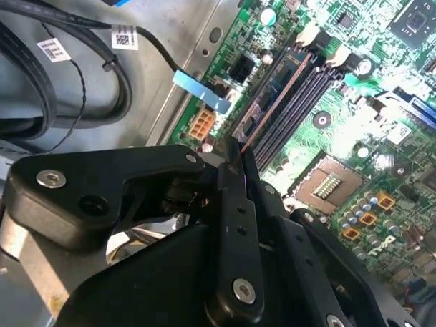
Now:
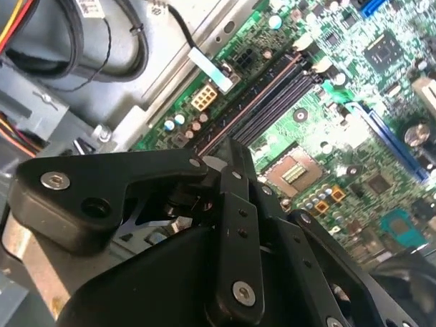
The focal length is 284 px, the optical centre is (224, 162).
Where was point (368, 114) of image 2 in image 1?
[409, 102]
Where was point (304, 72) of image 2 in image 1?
[317, 69]
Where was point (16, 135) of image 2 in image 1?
hidden
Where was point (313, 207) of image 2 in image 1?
[358, 221]
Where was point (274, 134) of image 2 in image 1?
[295, 148]
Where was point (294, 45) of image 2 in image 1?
[298, 40]
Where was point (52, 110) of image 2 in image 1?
hidden
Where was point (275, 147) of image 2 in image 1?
[298, 162]
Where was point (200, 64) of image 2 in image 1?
[188, 88]
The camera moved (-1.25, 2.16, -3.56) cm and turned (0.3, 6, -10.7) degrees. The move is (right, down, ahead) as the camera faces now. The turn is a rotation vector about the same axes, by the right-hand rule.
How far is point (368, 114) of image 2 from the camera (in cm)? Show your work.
In image 1: (409, 102)
Lens distortion: small
With the camera's turn undone = (409, 102) rotated by (-0.3, -6, 10.7) degrees = (376, 138)
Disparity in y = 138 - 114 = 24 px
Pixels from centre = 138 - 162 = -24 px
Depth = (focal length × move down - pixels from centre × move ahead) / disparity = (284 × 2.16 - (-24) × (-3.56)) / 24 = (613.44 - 85.44) / 24 = 528 / 24 = 22.0 cm
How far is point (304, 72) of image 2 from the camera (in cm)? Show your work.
In image 1: (317, 69)
Lens distortion: small
With the camera's turn undone = (317, 69) rotated by (-0.3, -6, 10.7) degrees = (300, 89)
Disparity in y = 89 - 72 = 17 px
Pixels from centre = 89 - 162 = -73 px
Depth = (focal length × move down - pixels from centre × move ahead) / disparity = (284 × 2.16 - (-73) × (-3.56)) / 17 = (613.44 - 259.88) / 17 = 353.56 / 17 = 20.8 cm
